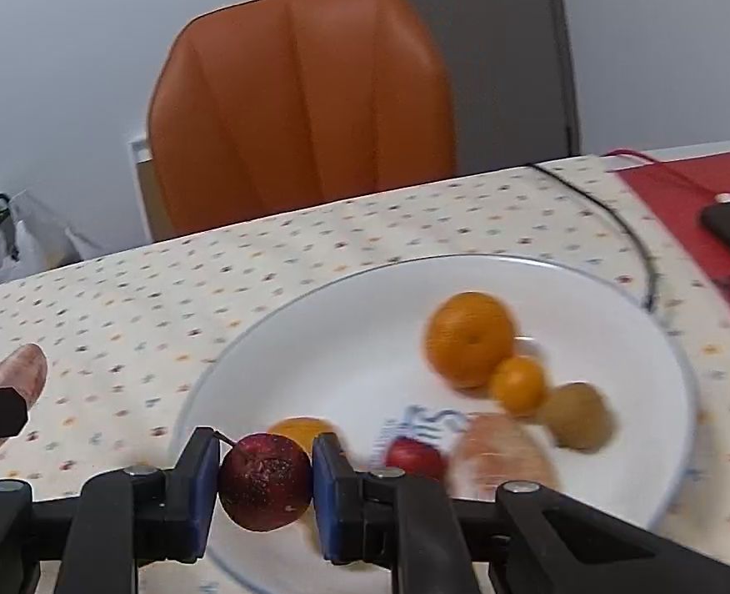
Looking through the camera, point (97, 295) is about 18.1in away.
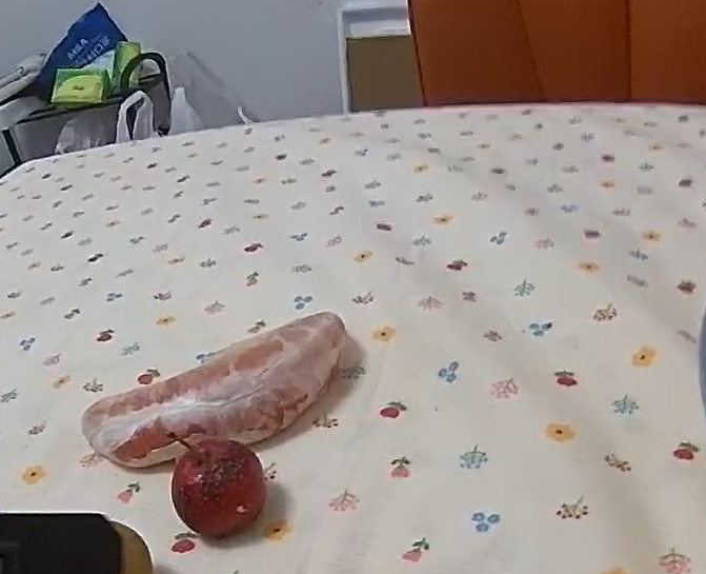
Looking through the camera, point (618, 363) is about 9.1in away.
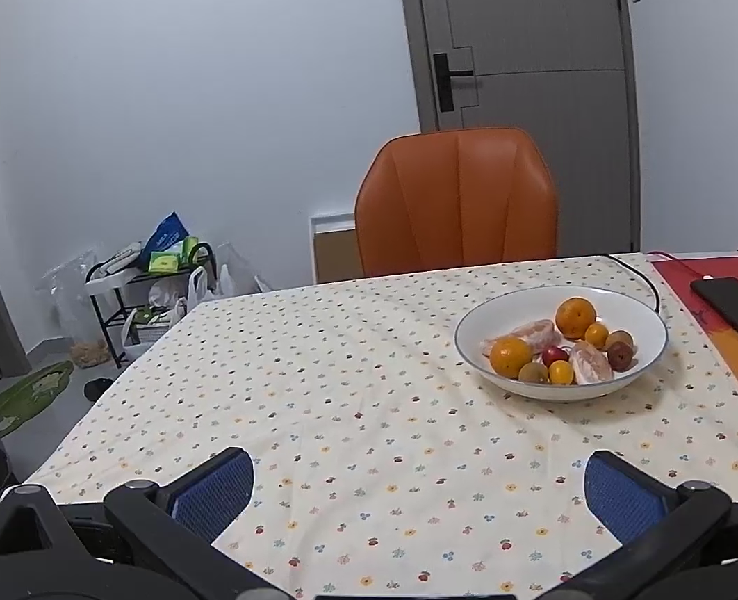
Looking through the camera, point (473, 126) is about 77.4in away.
